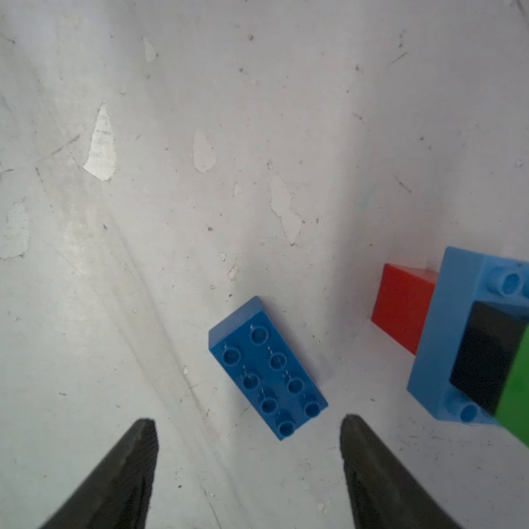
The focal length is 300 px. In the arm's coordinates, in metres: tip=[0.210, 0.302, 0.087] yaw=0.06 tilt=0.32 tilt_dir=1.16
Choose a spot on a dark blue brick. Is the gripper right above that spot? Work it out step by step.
Dark blue brick: at (268, 367)
Spot straight below the gripper: (232, 358)
Gap right in the picture: about 0.019 m
Gap up in the picture: about -0.008 m
Picture right, in the arm's axes = (cos(yaw), sin(yaw)) = (cos(0.06), sin(0.06)) = (0.998, 0.060)
Picture up, in the arm's axes = (-sin(yaw), cos(yaw)) = (-0.060, 0.998)
Move = gap right * picture right + gap up * picture up = 0.019 * (0.998, 0.060) + (-0.008) * (-0.060, 0.998) = (0.019, -0.007) m
Target = tip + move = (0.210, 0.302) + (0.019, -0.007) = (0.229, 0.295) m
Length of the move = sqrt(0.019^2 + (-0.007)^2) = 0.02025 m
Lined up (within 0.02 m)? 0.02025 >= 0.02, so no
